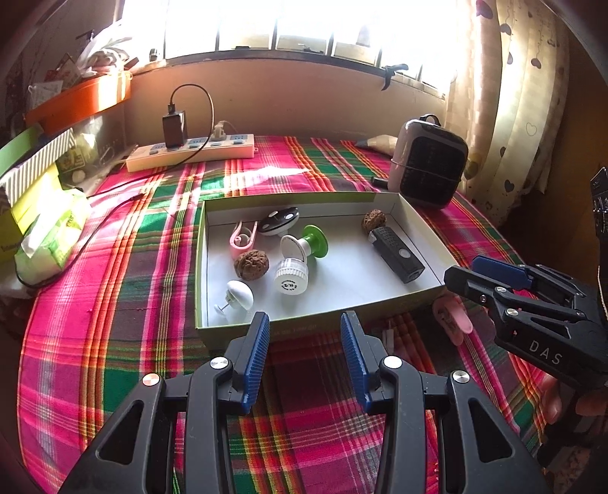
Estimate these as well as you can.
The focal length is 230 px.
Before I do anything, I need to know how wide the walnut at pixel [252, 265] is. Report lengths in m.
0.029 m
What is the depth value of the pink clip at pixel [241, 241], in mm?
219 mm
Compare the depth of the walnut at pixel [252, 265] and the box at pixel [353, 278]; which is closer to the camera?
The walnut
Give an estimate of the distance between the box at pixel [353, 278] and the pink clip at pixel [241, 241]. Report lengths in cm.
11.3 cm
